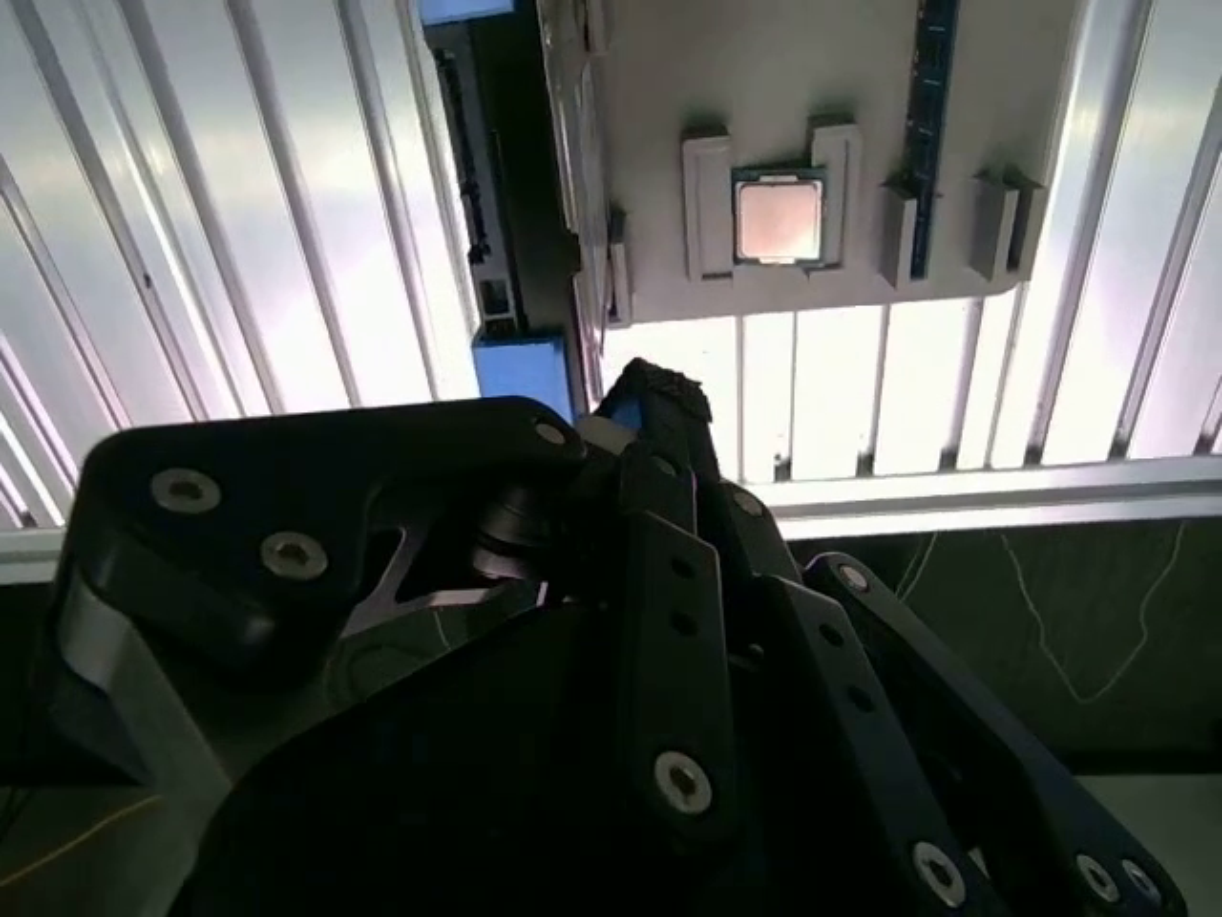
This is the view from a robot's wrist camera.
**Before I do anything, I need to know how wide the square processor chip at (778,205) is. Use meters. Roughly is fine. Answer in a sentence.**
The breadth of the square processor chip at (778,205) is about 0.03 meters.

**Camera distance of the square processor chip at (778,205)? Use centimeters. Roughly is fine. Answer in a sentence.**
The square processor chip at (778,205) sits 29 centimeters from the camera.

